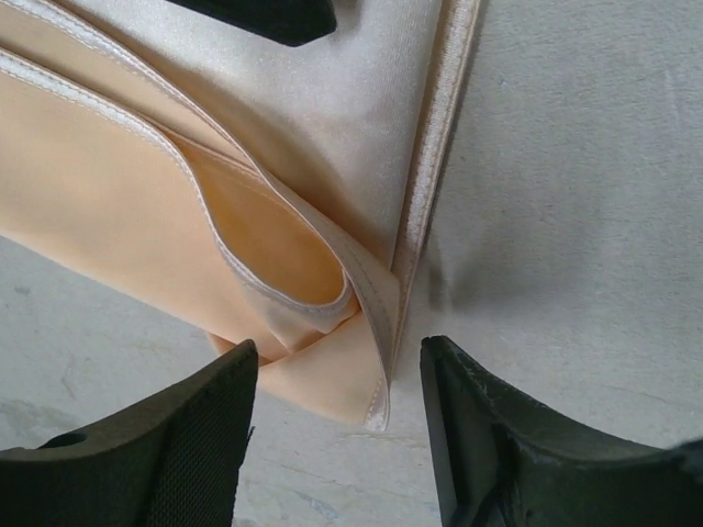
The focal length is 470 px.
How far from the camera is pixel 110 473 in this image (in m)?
0.067

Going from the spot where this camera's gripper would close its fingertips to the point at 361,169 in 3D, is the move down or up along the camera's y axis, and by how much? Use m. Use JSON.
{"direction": "up", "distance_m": 0.054}

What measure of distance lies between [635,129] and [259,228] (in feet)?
0.351

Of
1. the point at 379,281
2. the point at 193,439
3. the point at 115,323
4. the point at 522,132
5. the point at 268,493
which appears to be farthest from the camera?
the point at 268,493

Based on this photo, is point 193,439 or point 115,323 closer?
point 193,439

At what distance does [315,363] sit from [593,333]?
9.0 cm

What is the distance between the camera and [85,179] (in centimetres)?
17.6

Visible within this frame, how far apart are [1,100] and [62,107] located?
2.6 centimetres

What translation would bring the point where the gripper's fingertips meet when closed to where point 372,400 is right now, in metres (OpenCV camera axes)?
(0.008, 0.019, 0.007)

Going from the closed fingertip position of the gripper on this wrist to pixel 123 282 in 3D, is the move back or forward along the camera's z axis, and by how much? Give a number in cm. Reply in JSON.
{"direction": "forward", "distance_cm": 4.5}

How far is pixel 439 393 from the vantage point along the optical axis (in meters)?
0.134

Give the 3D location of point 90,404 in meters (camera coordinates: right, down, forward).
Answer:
(-0.152, 0.082, 0.279)

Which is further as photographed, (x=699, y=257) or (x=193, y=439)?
(x=699, y=257)

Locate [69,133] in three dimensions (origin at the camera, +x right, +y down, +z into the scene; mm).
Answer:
(-98, -45, 169)

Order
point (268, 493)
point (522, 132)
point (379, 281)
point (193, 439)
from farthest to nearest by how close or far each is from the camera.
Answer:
point (268, 493)
point (379, 281)
point (522, 132)
point (193, 439)

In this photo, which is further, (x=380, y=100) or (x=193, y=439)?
(x=380, y=100)

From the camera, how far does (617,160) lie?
0.118 metres

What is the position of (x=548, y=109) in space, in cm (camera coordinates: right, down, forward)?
(5.0, -3.9, 11.8)

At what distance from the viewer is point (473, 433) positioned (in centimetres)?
10.2

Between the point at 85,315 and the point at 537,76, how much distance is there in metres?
0.224

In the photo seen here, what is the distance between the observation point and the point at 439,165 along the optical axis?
5.29 inches

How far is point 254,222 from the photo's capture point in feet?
0.487

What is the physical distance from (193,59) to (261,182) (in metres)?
0.041

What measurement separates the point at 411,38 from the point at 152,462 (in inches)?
4.35

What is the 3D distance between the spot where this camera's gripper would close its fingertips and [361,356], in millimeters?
6

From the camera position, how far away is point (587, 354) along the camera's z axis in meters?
0.150

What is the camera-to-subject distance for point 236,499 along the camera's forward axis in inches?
11.04
